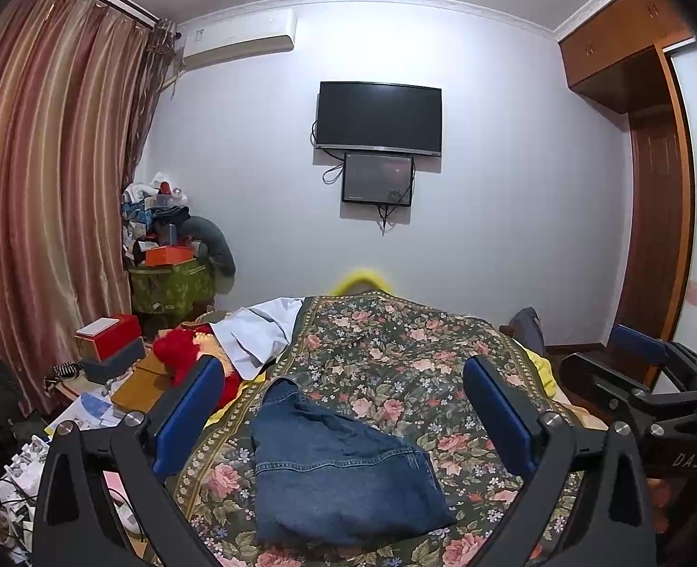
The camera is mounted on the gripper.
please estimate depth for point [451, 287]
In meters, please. 1.748 m
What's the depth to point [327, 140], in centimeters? 152.9 cm
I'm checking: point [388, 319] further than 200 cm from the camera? no
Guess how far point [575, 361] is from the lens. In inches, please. 3.9 in
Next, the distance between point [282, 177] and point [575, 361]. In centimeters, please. 177.3 cm
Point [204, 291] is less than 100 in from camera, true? yes
